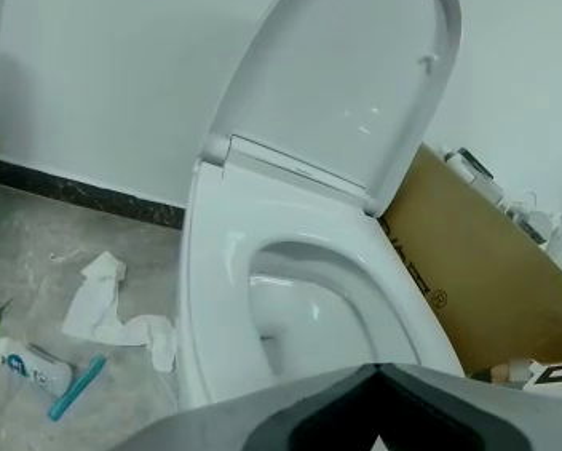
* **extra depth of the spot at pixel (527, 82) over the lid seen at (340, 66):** 17 centimetres.
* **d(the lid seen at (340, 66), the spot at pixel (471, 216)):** 37 centimetres.
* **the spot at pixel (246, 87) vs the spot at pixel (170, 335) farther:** The spot at pixel (170, 335).
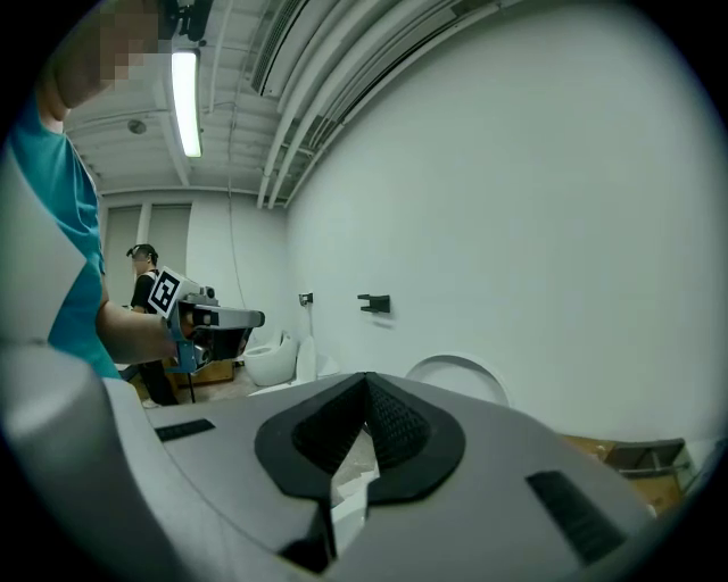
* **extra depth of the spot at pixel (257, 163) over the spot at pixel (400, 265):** 92 centimetres.
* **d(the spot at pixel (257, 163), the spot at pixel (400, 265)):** 245 centimetres.
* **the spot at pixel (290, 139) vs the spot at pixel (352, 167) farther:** The spot at pixel (290, 139).
